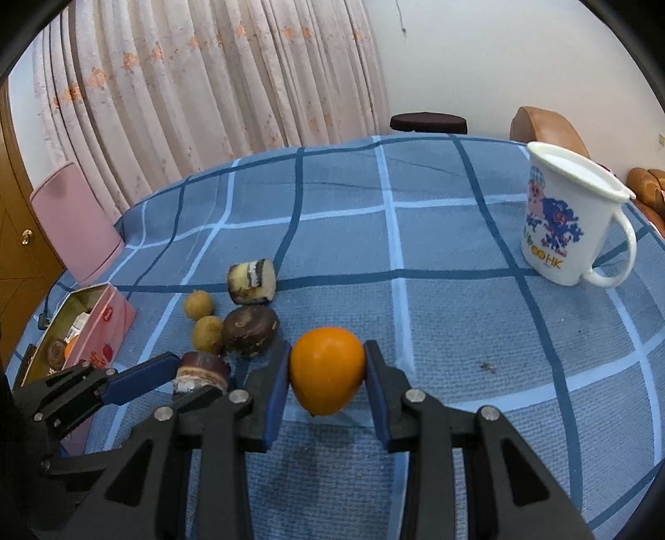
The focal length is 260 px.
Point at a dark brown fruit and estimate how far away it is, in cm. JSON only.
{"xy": [250, 327], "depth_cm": 15.2}
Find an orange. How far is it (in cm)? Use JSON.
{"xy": [326, 362], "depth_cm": 10.0}
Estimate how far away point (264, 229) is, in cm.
27.7
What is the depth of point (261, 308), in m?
0.165
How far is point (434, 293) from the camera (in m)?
0.165
